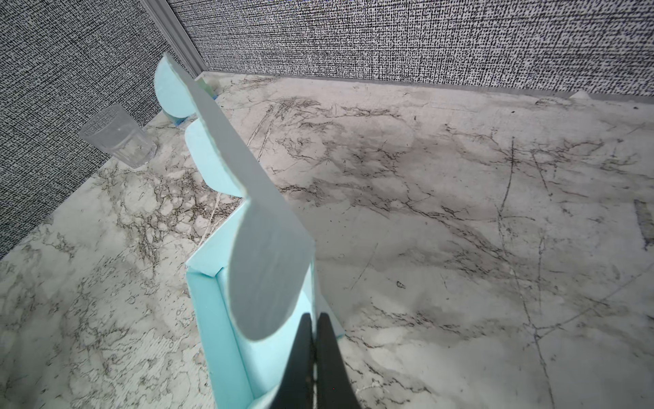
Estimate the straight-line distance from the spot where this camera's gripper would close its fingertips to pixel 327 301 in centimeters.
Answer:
14.4

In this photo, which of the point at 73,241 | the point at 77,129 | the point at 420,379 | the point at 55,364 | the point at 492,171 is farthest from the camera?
the point at 77,129

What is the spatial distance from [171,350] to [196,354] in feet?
0.112

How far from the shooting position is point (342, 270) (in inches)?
9.52

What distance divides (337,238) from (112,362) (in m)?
0.287

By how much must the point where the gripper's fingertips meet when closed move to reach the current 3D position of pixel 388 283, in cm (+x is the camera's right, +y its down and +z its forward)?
(7.0, 2.9, 12.8)

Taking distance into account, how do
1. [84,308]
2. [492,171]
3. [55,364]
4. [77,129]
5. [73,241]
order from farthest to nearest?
[77,129], [73,241], [84,308], [55,364], [492,171]

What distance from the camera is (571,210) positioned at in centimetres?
21.1

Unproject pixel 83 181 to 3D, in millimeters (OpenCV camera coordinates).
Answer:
(-562, -32, 549)

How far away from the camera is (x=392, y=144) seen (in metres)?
0.312

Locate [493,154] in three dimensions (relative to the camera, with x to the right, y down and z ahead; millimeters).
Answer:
(202, -44, 262)

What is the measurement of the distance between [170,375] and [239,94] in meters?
0.472

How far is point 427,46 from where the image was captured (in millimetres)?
351

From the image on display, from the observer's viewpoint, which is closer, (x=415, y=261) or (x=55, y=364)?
(x=415, y=261)

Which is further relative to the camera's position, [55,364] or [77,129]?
[77,129]

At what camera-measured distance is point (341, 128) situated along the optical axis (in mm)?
358

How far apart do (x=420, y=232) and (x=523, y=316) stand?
0.097 metres

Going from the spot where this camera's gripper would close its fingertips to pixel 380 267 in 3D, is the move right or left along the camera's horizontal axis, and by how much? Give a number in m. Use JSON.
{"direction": "right", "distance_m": 0.065}

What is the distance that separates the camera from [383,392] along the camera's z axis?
18.2 centimetres

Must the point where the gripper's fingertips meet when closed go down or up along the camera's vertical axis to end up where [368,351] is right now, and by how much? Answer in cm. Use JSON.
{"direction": "down", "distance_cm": 7.6}

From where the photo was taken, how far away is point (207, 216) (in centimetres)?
33.9

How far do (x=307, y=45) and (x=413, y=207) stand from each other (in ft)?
1.249

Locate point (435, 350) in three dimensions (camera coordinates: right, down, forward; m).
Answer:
(0.097, 0.118, 0.186)

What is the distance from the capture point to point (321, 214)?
0.937 ft

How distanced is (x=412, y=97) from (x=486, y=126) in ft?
0.361

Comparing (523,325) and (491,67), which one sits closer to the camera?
(523,325)

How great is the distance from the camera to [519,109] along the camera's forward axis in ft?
0.932
